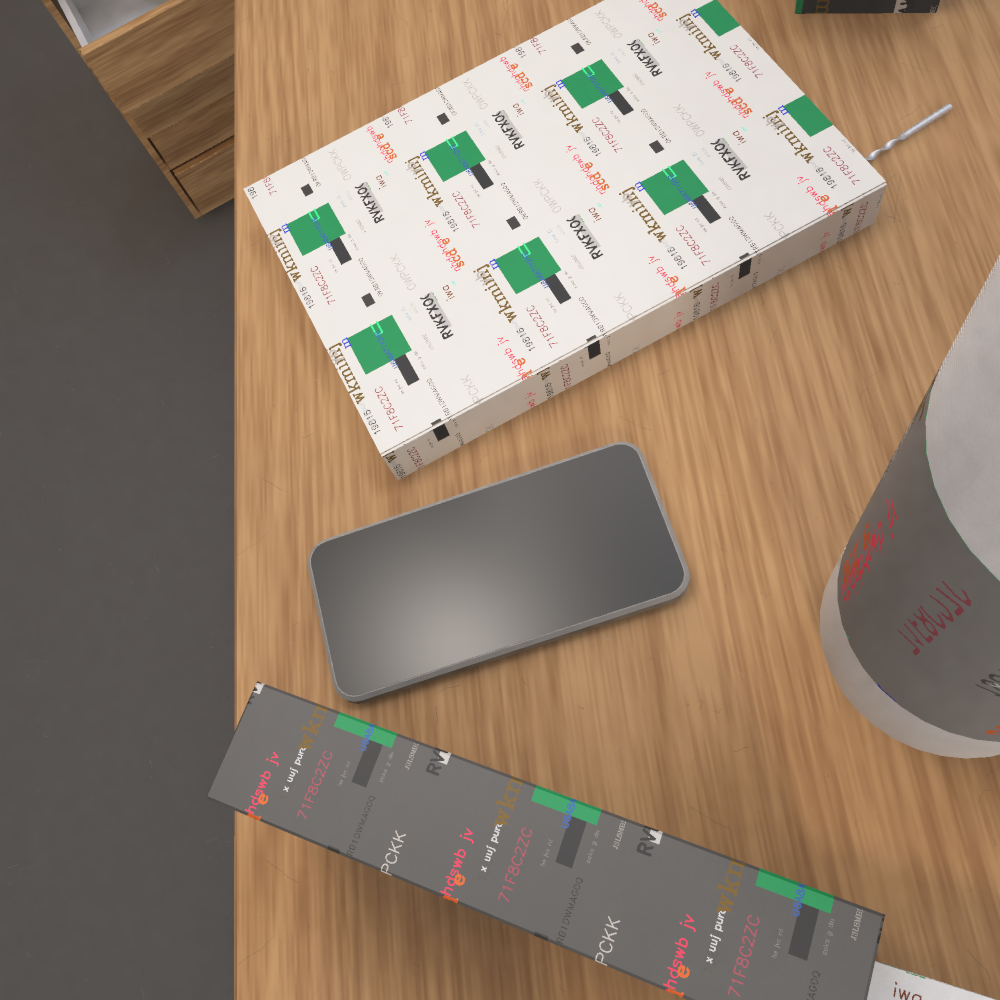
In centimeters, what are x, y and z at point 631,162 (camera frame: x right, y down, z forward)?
(5.6, -14.5, 40.7)

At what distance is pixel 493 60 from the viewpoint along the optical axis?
442 mm

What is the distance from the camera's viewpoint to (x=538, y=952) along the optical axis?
0.320m

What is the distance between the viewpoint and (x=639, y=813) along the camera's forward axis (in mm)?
332

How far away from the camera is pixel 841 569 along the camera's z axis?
1.004 feet

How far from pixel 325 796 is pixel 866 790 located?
7.24 inches

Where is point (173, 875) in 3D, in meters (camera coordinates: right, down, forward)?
(-0.378, 0.434, 1.095)

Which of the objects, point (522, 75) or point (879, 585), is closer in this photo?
point (879, 585)

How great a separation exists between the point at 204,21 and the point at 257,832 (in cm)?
102.4

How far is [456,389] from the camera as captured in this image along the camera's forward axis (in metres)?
0.379

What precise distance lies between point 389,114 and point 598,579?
0.241 meters

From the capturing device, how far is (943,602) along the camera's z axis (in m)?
0.220

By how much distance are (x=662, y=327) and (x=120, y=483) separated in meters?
1.089

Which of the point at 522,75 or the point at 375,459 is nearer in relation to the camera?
the point at 375,459

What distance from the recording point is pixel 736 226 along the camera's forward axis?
386mm

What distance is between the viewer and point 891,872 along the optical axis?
1.025 feet

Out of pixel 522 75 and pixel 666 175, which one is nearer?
pixel 666 175

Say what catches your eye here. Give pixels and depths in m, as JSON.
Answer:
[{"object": "box", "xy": [543, 859], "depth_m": 0.249}]
